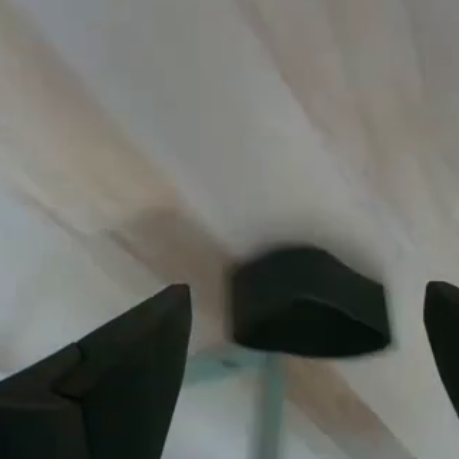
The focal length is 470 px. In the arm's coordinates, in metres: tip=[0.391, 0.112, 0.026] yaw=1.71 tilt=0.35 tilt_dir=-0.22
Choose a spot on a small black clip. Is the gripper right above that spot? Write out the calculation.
Small black clip: pixel (309, 304)
Where the gripper would land: (321, 204)
Gap right in the picture ≈ -0.001 m
Gap up in the picture ≈ -0.024 m
Picture right, in the arm's axes = (cos(yaw), sin(yaw)) = (cos(1.71), sin(1.71)) = (-0.139, 0.990)
Picture up, in the arm's axes = (-sin(yaw), cos(yaw)) = (-0.990, -0.139)
Move = gap right * picture right + gap up * picture up = -0.001 * (-0.139, 0.990) + (-0.024) * (-0.990, -0.139) = (0.024, 0.002) m
Target = tip + move = (0.391, 0.112) + (0.024, 0.002) = (0.415, 0.114) m
Distance to move = sqrt(0.024^2 + 0.002^2) = 0.024 m
Lined up (within 0.02 m)? 0.024 >= 0.02, so no
